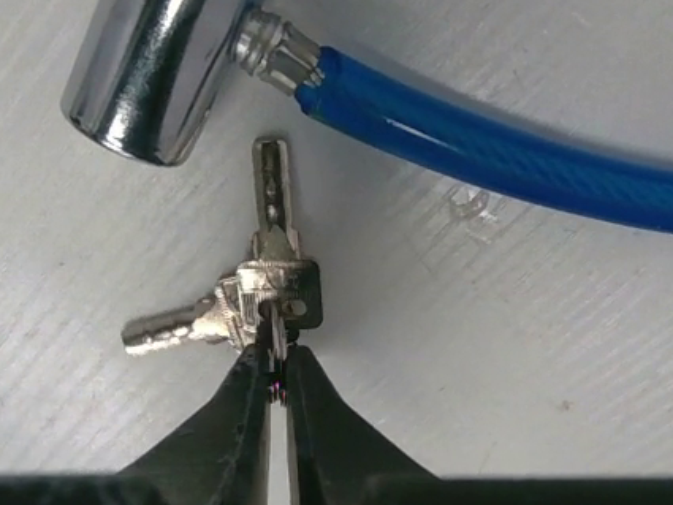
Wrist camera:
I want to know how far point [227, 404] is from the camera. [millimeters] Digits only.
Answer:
104
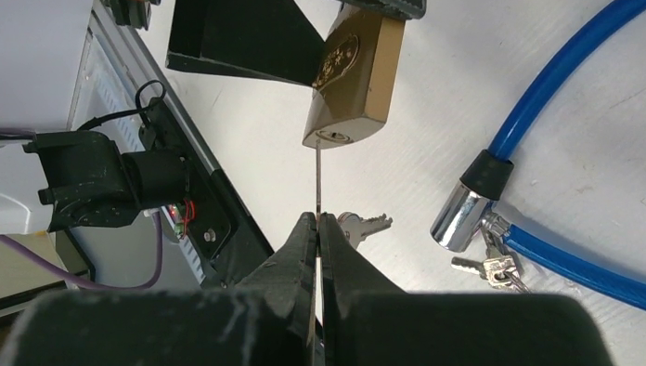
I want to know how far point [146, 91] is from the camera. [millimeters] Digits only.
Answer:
491
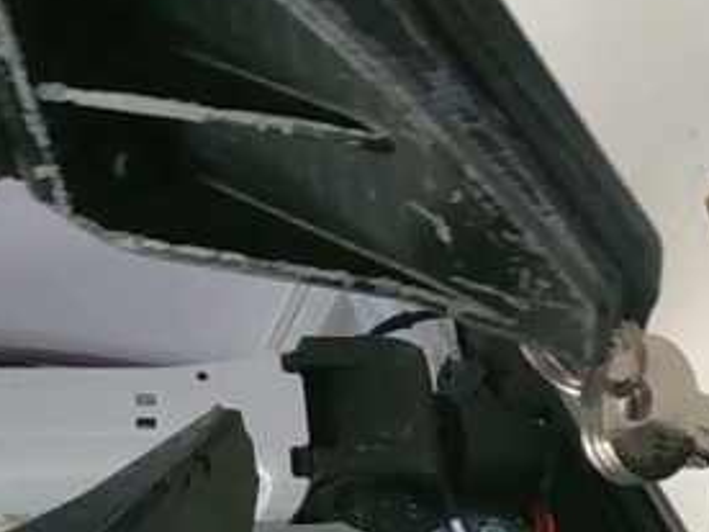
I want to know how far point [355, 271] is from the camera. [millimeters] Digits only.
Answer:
149
